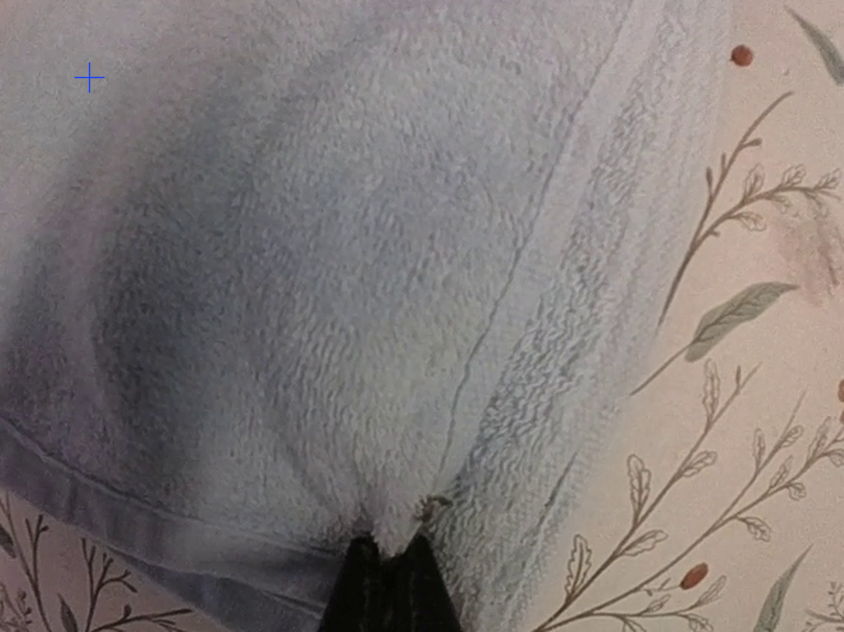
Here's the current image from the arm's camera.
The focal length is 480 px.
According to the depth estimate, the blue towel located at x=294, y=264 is 0.103 metres from the camera.
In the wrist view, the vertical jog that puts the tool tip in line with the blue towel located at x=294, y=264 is 0.052 metres up.
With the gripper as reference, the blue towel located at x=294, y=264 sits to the left.
